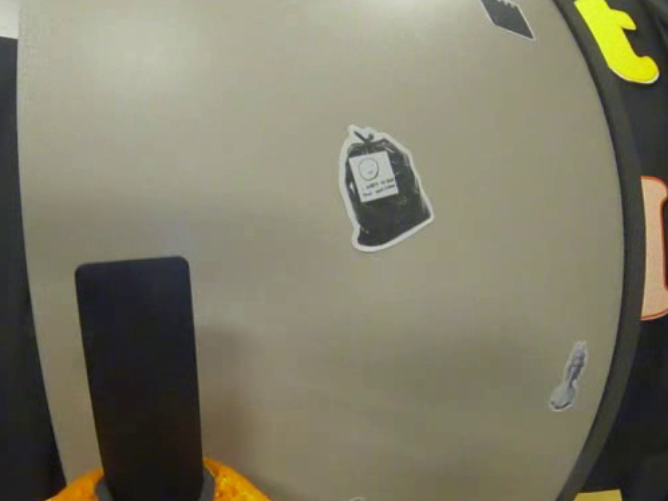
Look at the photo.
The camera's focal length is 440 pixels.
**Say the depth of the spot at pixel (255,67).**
Looks like 7.3 inches.

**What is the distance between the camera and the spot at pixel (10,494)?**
Around 27.9 inches.

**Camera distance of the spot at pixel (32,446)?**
Estimated at 32.7 inches.

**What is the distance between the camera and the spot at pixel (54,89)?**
Looks like 6.9 inches.

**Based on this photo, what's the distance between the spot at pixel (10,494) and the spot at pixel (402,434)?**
That's roughly 46.4 inches.

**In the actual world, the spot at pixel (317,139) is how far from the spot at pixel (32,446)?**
Around 47.6 inches.

